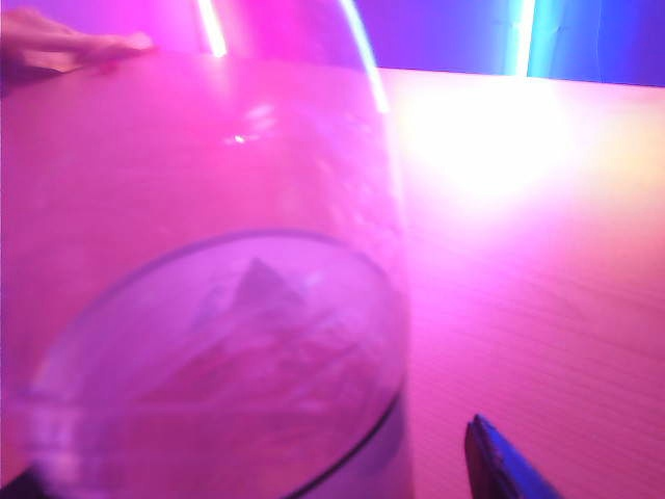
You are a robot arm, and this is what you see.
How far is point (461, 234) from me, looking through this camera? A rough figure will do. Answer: 32 cm
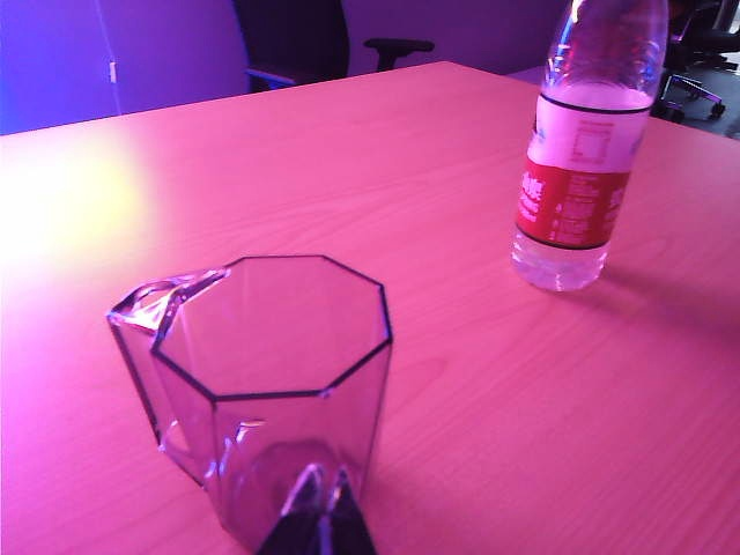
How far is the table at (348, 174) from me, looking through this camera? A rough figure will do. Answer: 54 cm
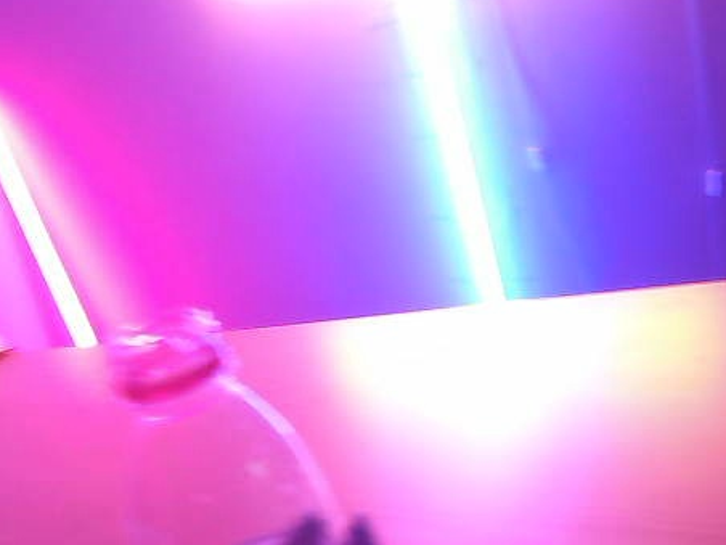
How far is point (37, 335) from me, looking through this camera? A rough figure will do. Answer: 260 cm
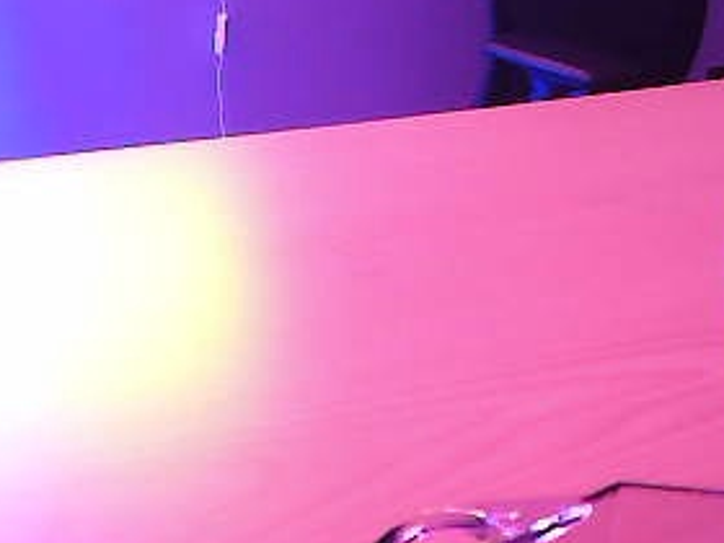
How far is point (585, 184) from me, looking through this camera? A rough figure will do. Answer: 68 cm
